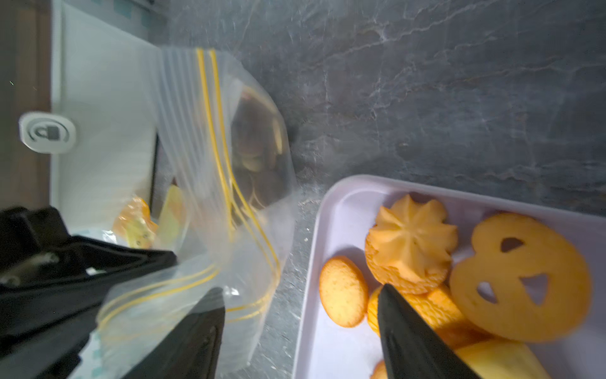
The lateral correction needed for the tray at pixel (337,351) is to the right.
In the gripper's forward direction, the gap from the tips to the tray at pixel (337,351) measures 3 cm.
Seen from the wrist camera, the tray at pixel (337,351) sits off the gripper axis vertically, at 9 cm down.
